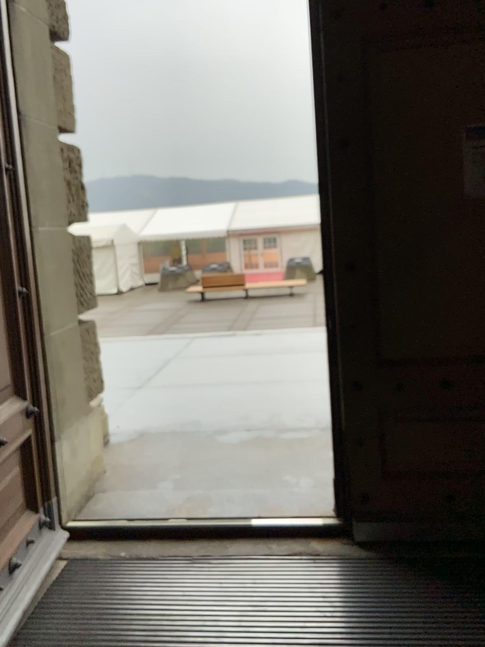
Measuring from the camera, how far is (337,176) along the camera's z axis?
2773mm

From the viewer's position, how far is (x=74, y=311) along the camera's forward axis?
358 cm

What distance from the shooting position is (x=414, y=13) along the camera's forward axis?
2657 mm

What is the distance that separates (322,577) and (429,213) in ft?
5.13

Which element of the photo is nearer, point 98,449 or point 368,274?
point 368,274

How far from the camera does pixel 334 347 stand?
2.94 metres

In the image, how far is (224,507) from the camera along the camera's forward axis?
10.8 ft

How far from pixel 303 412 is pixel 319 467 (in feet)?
3.63

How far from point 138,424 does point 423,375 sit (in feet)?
8.44

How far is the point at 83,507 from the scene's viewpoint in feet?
11.2

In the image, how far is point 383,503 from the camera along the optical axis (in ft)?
9.77

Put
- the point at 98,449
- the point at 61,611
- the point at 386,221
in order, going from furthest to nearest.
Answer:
the point at 98,449 → the point at 386,221 → the point at 61,611

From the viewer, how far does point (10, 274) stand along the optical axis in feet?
8.94

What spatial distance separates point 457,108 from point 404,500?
1696mm

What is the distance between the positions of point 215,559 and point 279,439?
4.77ft

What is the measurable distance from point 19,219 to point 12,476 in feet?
3.54

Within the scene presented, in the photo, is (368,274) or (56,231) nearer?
(368,274)

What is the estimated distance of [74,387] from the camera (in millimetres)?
3583

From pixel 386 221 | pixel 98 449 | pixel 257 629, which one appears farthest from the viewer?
pixel 98 449

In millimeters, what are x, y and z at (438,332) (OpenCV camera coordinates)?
(838, 37, 2839)

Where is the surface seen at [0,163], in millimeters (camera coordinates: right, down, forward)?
(-992, -654, 2649)

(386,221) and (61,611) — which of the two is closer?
(61,611)

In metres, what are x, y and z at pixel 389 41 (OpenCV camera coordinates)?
(0.61, -1.16, 2.68)
